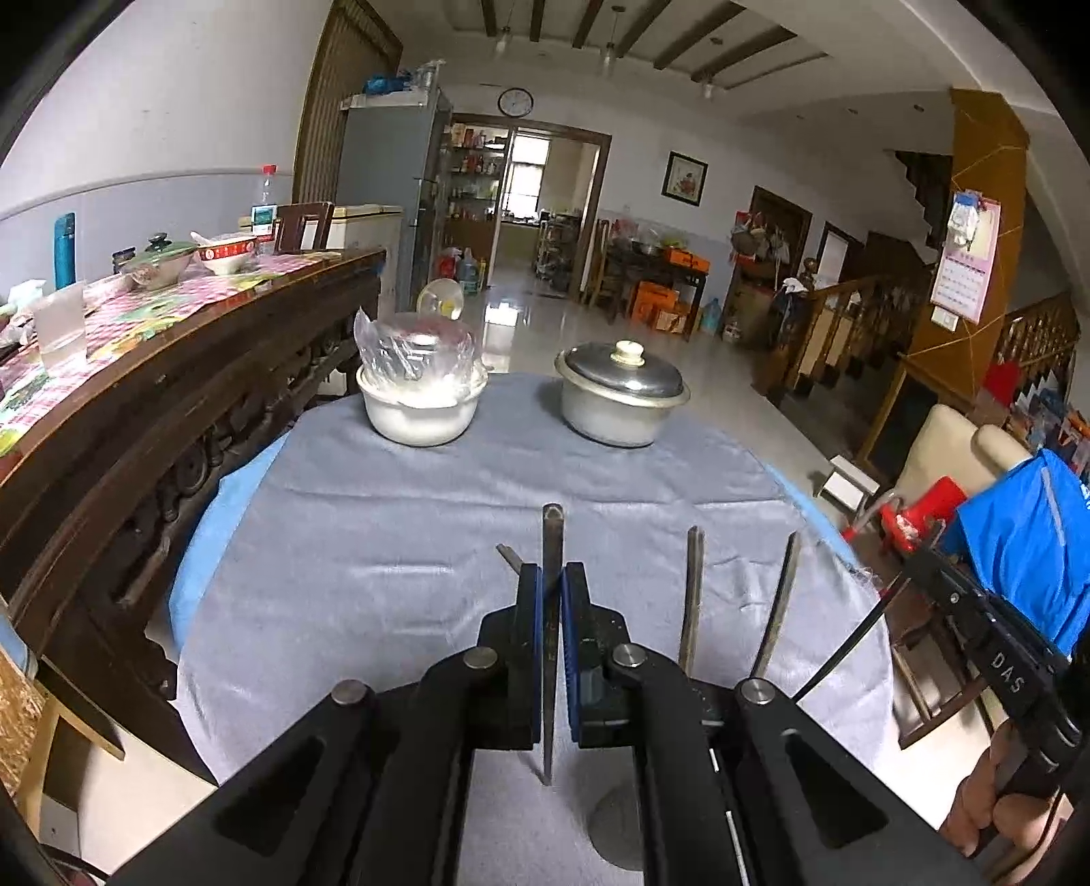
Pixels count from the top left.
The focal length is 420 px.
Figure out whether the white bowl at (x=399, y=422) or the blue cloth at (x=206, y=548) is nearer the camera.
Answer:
blue cloth
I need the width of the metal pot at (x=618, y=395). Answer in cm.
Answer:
19.4
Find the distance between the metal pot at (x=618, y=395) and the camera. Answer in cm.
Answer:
57.1
